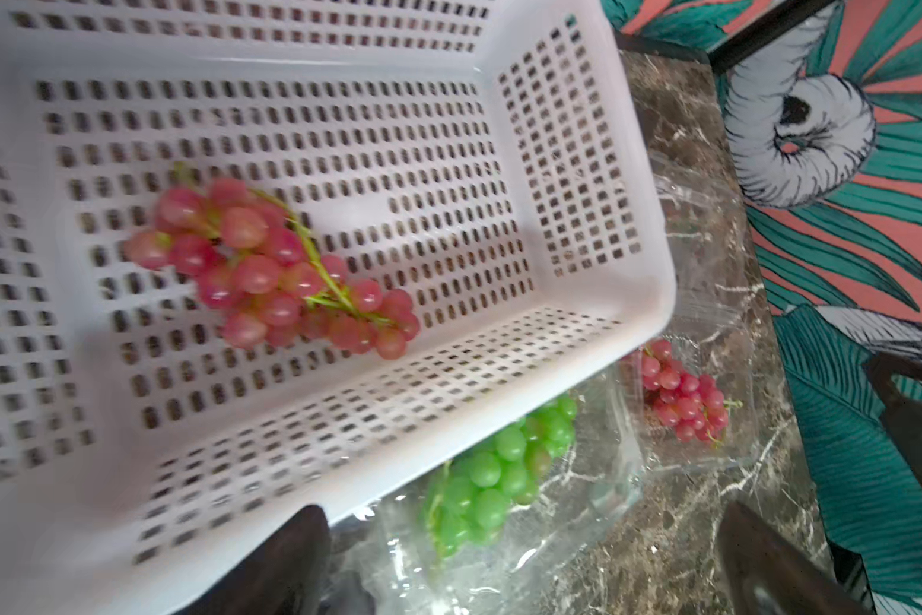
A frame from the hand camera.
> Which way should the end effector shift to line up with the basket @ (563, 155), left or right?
right
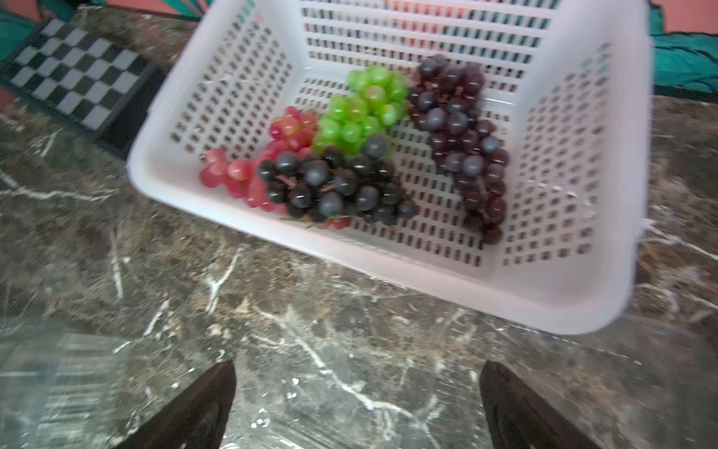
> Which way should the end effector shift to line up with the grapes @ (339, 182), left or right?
left
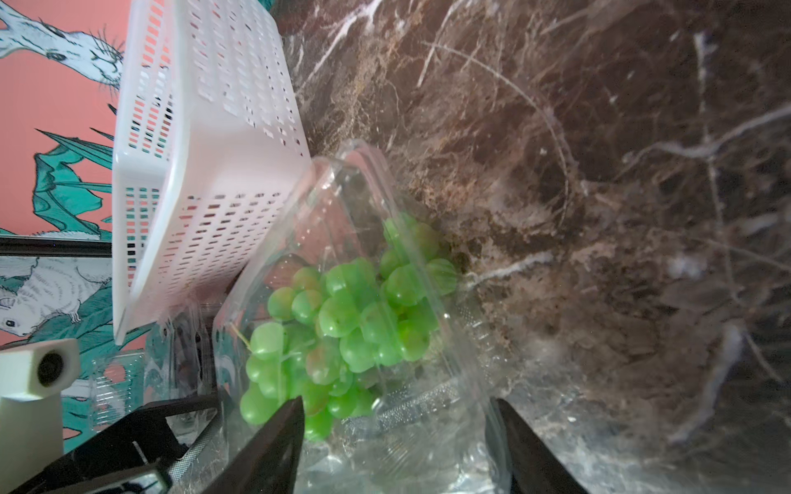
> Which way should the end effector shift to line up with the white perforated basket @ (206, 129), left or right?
left
